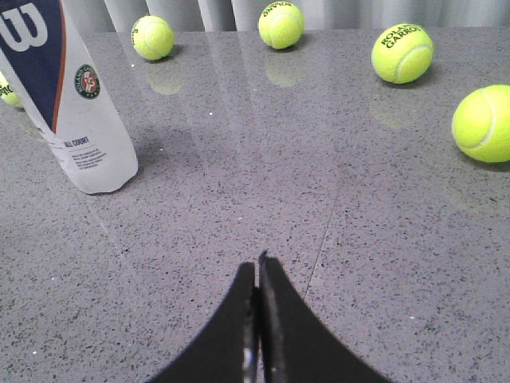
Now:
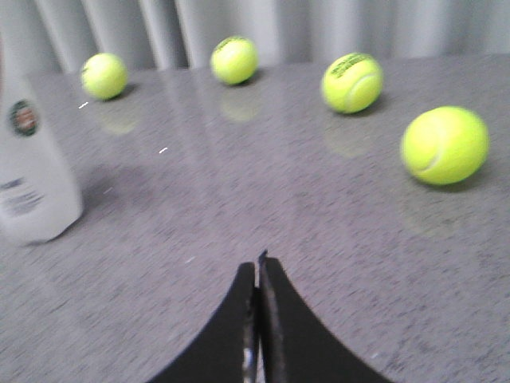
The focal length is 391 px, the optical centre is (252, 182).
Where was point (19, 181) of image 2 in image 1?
[85, 139]
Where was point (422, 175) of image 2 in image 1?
[471, 153]
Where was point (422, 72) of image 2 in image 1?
[477, 44]
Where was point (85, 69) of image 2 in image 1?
[134, 30]
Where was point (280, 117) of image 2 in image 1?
[326, 86]
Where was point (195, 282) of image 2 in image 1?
[244, 240]
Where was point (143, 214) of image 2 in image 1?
[194, 174]
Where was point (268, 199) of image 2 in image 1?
[313, 167]
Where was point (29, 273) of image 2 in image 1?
[93, 222]
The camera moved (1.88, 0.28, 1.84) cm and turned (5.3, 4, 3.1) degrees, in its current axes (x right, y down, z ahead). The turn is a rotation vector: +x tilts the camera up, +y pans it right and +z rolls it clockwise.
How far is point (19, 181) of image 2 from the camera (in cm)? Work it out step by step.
In image 1: (85, 139)
Lens distortion: small
Corrected for the turn = (85, 139) rotated by (-5.3, -4, -3.1) degrees = (51, 185)
Parallax in x = 51 - 19 = 32 px
Pixels from centre = 51 - 252 = -201 px
Depth = (focal length × move right - pixels from centre × move ahead) / parallax = (391 × 1.88 - (-201) × 1.84) / 32 = (735.08 - (-369.84)) / 32 = 1104.92 / 32 = 34.5 cm
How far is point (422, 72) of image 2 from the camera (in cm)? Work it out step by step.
In image 1: (477, 44)
Lens distortion: small
Corrected for the turn = (477, 44) rotated by (-5.3, -4, -3.1) degrees = (430, 77)
Parallax in x = 430 - 422 = 8 px, too small to triangulate
Depth by eye ≈ 53.9 cm
